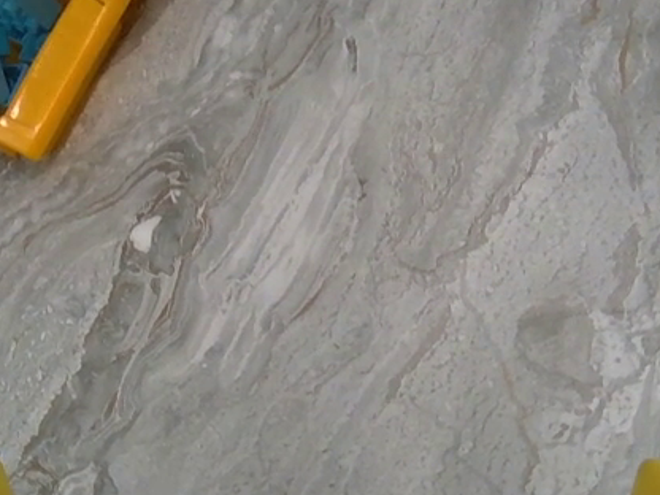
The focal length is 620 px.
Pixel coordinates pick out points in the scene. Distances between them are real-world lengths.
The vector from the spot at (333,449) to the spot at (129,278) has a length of 15.1 cm.
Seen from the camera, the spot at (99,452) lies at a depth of 30.1 cm.
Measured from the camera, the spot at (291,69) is 34.4 cm away.
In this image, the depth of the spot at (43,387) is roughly 33.0 cm.
